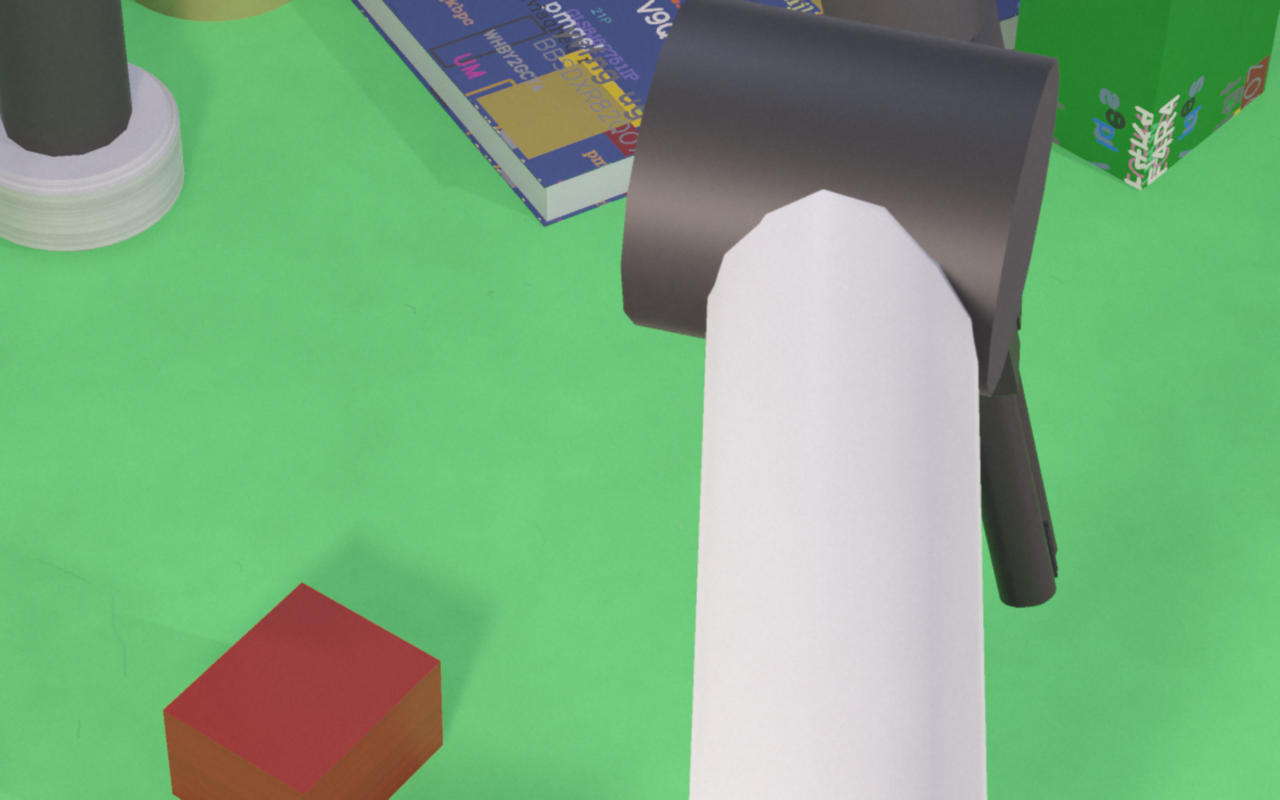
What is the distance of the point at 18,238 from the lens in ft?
4.214

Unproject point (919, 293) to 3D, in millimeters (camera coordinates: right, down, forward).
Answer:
(49, -19, 611)

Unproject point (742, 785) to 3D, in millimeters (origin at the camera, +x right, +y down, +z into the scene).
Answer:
(16, 62, 555)

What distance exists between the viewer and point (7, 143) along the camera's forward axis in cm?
128.0

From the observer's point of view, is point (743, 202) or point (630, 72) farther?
point (630, 72)

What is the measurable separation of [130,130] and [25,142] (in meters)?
0.039

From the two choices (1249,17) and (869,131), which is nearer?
(869,131)

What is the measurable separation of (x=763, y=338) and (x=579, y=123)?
720mm

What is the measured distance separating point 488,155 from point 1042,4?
0.219m

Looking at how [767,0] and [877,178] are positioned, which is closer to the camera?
[877,178]

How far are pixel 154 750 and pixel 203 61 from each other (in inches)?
13.98

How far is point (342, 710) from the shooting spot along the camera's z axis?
1078 millimetres

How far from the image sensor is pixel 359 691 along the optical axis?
1084mm

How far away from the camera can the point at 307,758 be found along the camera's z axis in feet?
3.490

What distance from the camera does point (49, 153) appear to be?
4.181 feet

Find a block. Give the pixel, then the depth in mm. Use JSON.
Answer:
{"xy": [306, 710], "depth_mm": 1078}

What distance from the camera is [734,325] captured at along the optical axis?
61.5 centimetres

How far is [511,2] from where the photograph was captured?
137.1 cm
